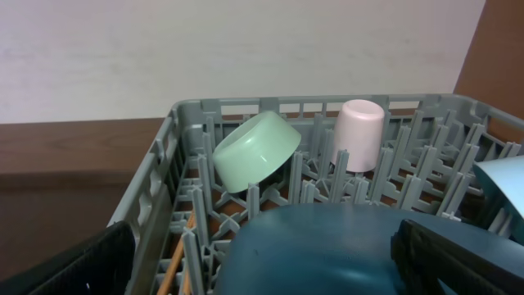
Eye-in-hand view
[request] Measured side to side, is the mint bowl larger than 2 inches?
[reply] Yes.
[request] Where along the depth axis is the mint bowl, counting from the camera?
[reply] 10.9 inches.
[request] Checking: how far is the pink cup at column 359, row 134 from the mint bowl at column 255, row 152?
[reply] 5.7 inches.
[request] Need depth of the pink cup from the camera.
[reply] 13.2 inches.
